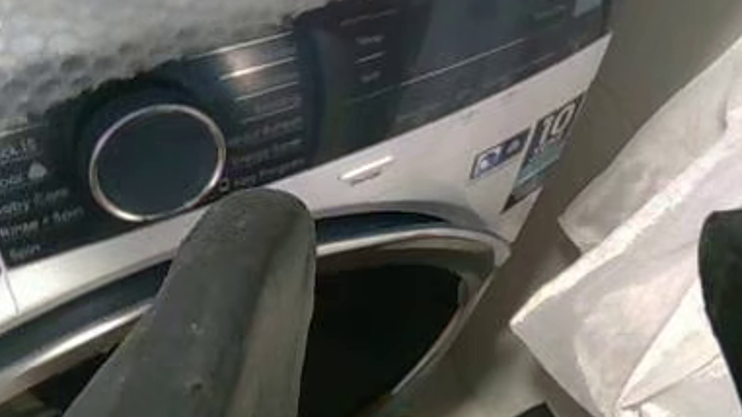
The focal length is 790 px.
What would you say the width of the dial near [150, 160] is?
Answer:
Maybe 49 millimeters.
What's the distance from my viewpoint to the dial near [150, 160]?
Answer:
It's about 281 millimeters away.
